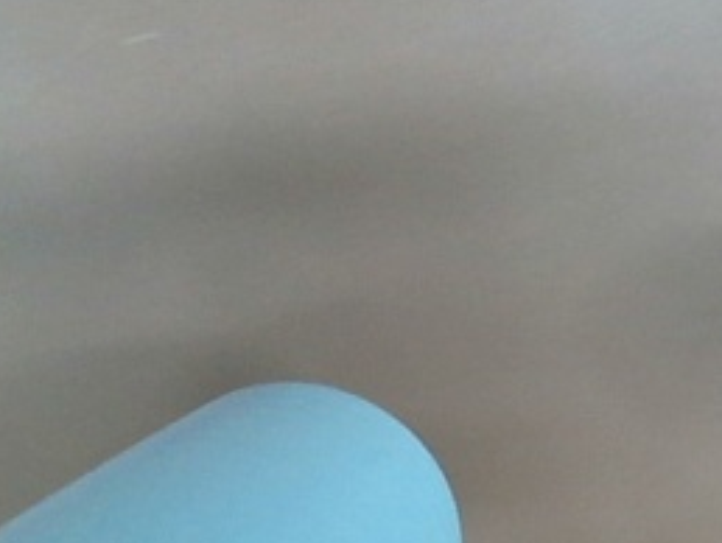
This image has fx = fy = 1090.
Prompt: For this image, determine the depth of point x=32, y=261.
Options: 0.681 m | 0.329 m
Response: 0.329 m

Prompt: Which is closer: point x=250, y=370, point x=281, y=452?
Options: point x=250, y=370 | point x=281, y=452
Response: point x=281, y=452

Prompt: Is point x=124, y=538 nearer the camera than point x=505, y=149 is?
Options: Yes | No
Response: Yes

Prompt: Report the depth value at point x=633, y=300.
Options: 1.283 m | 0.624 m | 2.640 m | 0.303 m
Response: 0.303 m

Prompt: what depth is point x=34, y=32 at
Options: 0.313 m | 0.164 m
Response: 0.313 m

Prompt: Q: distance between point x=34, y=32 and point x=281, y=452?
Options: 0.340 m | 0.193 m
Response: 0.193 m

